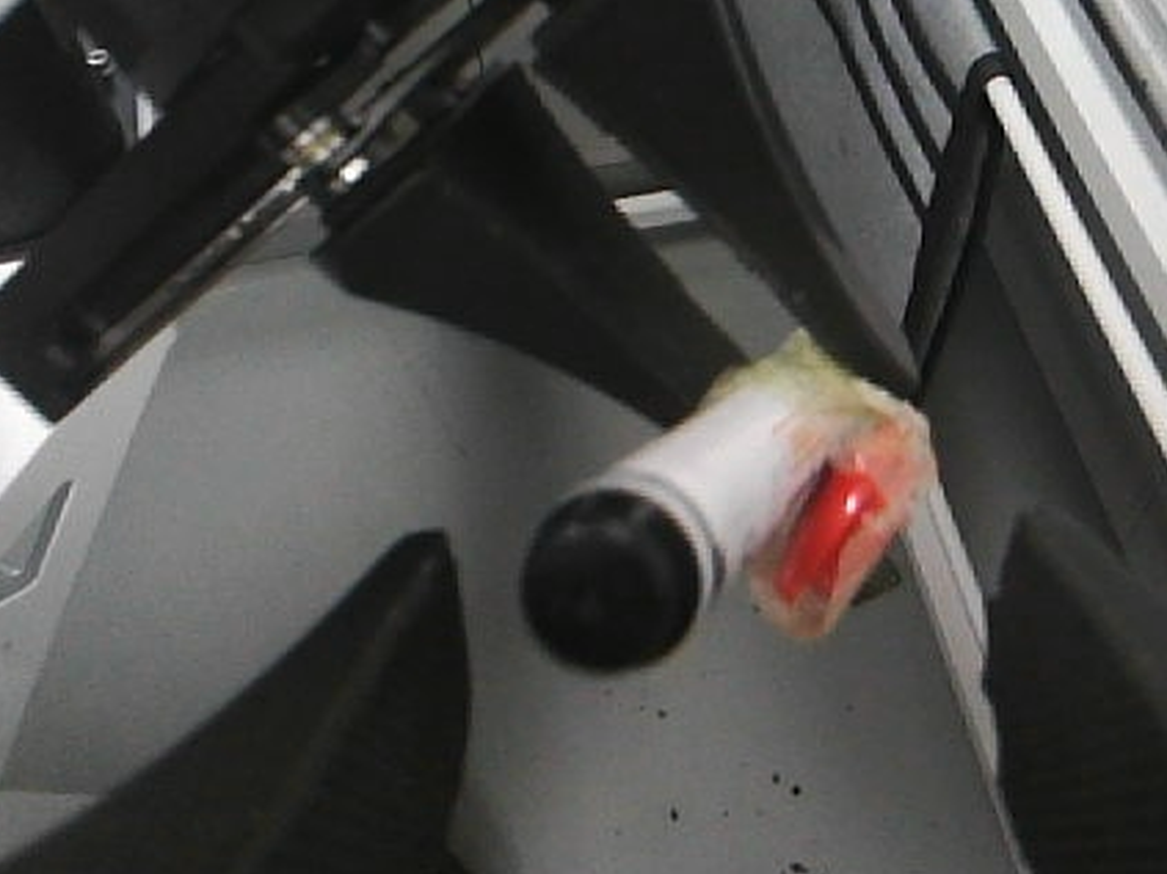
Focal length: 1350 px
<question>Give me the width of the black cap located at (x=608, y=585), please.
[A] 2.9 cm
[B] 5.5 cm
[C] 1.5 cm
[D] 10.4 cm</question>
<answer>[C] 1.5 cm</answer>
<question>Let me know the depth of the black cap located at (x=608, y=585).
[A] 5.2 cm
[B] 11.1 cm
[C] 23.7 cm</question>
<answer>[B] 11.1 cm</answer>
